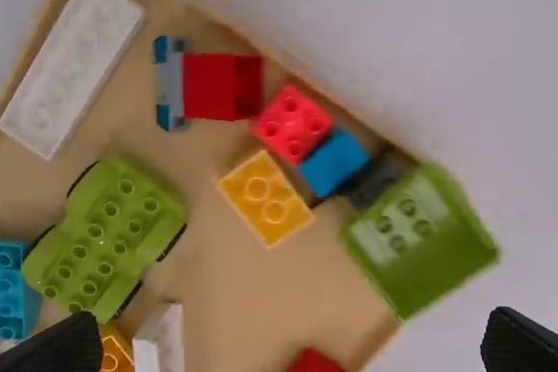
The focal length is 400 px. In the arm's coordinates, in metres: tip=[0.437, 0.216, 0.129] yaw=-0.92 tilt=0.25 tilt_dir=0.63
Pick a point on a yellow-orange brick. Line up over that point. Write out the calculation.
Yellow-orange brick: at (264, 200)
Where the gripper would land: (291, 198)
Gap right in the picture ≈ -0.016 m
Gap up in the picture ≈ -0.001 m
Picture right, in the arm's axes = (cos(yaw), sin(yaw)) = (cos(-0.92), sin(-0.92)) = (0.606, -0.796)
Picture up, in the arm's axes = (-sin(yaw), cos(yaw)) = (0.796, 0.606)
Move = gap right × picture right + gap up × picture up = -0.016 × (0.606, -0.796) + (-0.001) × (0.796, 0.606) = (-0.010, 0.012) m
Target = tip + move = (0.437, 0.216) + (-0.010, 0.012) = (0.427, 0.228) m
Distance to move = √((-0.010)² + 0.012²) = 0.016 m
Already lined up (within 0.02 m)? 0.016 < 0.02, so yes
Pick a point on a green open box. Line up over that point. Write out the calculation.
Green open box: at (423, 241)
Where the gripper would land: (291, 198)
Gap right in the picture ≈ 0.071 m
Gap up in the picture ≈ -0.020 m
Picture right, in the arm's axes = (cos(yaw), sin(yaw)) = (cos(-0.92), sin(-0.92)) = (0.606, -0.796)
Picture up, in the arm's axes = (-sin(yaw), cos(yaw)) = (0.796, 0.606)
Move = gap right × picture right + gap up × picture up = 0.071 × (0.606, -0.796) + (-0.020) × (0.796, 0.606) = (0.027, -0.069) m
Target = tip + move = (0.437, 0.216) + (0.027, -0.069) = (0.464, 0.147) m
Distance to move = √(0.027² + (-0.069)²) = 0.074 m
Already lined up (within 0.02 m)? 0.074 ≥ 0.02, so no
